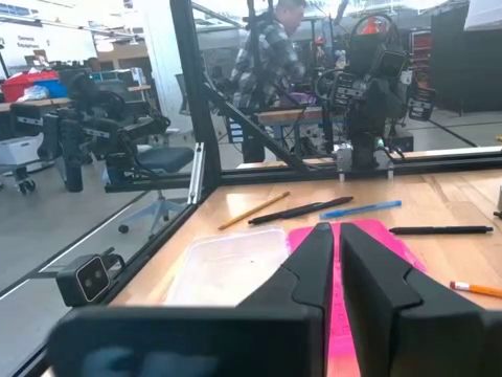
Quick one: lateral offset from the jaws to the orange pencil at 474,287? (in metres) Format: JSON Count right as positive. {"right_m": 0.180}
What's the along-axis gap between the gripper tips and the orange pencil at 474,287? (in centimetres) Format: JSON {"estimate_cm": 21.2}
